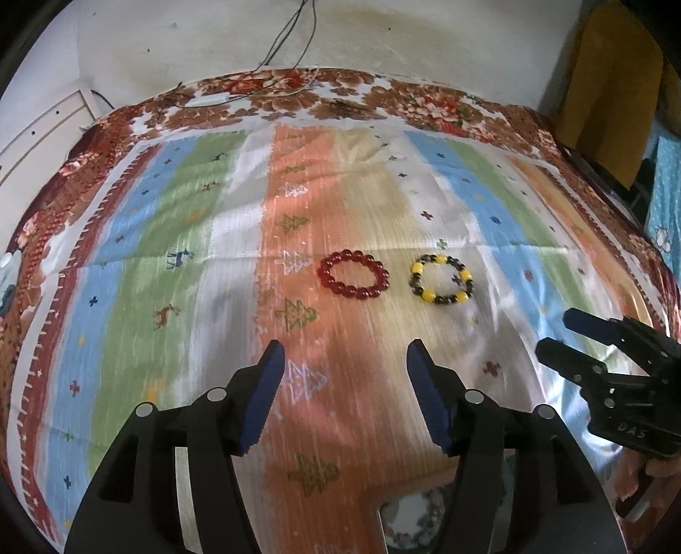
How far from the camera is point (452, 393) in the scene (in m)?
0.080

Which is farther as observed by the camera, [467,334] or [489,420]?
[467,334]

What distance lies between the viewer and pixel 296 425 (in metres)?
0.186

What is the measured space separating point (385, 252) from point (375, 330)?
10.5 centimetres

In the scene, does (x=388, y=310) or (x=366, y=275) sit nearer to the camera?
(x=388, y=310)

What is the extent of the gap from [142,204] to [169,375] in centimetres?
30.7

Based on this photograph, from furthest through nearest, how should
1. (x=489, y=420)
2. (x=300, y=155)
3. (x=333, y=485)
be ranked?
(x=300, y=155) > (x=333, y=485) > (x=489, y=420)

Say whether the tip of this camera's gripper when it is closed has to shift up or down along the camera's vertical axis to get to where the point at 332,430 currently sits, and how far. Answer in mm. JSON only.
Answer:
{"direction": "down", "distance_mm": 86}

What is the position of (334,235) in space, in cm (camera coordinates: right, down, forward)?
(-1.3, -5.6, 32.1)

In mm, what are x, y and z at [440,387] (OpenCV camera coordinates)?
(34, 38, 84)

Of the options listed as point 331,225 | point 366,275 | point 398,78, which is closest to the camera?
point 366,275

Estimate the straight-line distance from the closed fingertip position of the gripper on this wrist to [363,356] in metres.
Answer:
0.109

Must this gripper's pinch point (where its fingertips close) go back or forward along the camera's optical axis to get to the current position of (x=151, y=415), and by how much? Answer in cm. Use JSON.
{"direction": "back", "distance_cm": 7.1}

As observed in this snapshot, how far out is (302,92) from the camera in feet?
2.102

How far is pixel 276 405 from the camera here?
19.3 centimetres

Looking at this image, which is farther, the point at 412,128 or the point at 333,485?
the point at 412,128

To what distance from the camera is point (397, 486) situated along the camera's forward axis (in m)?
0.162

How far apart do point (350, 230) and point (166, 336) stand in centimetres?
24.8

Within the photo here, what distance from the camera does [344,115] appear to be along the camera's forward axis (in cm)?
58.9

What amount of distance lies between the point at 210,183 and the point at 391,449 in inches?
17.30

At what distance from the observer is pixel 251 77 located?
2.126ft

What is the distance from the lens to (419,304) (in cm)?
27.5

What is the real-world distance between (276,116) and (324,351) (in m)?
0.605

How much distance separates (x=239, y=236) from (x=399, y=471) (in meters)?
0.307

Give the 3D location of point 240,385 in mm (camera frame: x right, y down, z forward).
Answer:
(-38, 37, 84)

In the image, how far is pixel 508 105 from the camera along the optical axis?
78.6 cm

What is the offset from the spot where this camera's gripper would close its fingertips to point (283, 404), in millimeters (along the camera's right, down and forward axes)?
(-51, 66, 64)
